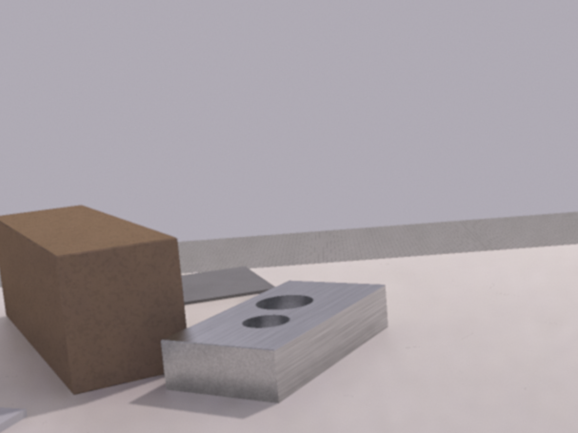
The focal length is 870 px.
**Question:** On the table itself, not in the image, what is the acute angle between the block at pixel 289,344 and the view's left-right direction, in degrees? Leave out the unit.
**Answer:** 60

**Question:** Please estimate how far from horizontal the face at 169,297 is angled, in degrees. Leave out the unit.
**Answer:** 90

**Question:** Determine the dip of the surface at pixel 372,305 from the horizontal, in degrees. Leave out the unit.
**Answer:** 90

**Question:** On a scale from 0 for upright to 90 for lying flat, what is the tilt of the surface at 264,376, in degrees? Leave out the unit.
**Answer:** 0

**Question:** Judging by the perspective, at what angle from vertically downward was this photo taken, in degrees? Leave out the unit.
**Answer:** 82

